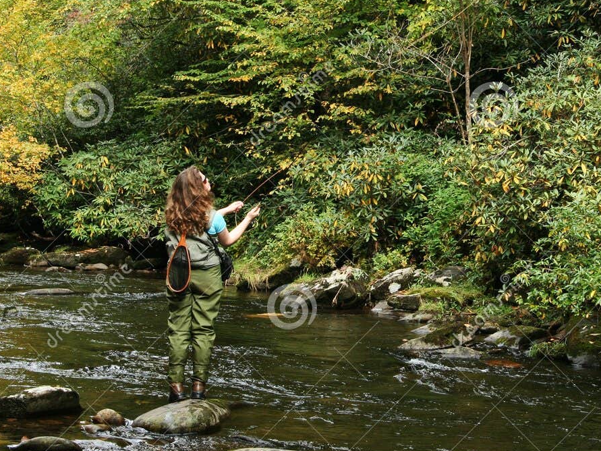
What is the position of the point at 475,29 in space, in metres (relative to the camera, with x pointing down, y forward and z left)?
(-3.65, 15.80, -3.25)

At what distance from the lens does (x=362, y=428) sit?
6.67 metres

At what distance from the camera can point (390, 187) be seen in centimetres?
1440

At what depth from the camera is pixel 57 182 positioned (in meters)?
20.2

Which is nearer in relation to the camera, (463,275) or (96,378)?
(96,378)

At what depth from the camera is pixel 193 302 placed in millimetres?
7092

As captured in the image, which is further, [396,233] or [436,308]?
[396,233]

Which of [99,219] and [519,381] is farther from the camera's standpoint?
[99,219]

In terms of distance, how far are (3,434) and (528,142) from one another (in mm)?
7945

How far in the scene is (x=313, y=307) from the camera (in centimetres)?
1322

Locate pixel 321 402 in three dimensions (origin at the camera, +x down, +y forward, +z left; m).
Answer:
(1.52, 7.47, -0.18)

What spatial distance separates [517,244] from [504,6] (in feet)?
20.7

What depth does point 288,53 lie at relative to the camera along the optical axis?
58.5 ft

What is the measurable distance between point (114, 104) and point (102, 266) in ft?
18.6

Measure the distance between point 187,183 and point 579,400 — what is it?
13.0 feet

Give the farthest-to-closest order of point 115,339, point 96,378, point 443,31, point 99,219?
point 99,219, point 443,31, point 115,339, point 96,378

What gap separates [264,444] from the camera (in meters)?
6.16

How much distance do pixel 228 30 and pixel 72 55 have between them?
16.2 feet

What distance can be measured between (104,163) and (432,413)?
14130mm

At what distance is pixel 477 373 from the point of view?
28.6 feet

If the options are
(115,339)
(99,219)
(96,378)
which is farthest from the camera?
(99,219)

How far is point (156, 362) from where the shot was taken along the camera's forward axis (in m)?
8.91

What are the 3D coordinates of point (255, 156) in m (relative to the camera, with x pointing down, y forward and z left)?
(-1.48, 18.88, 0.96)
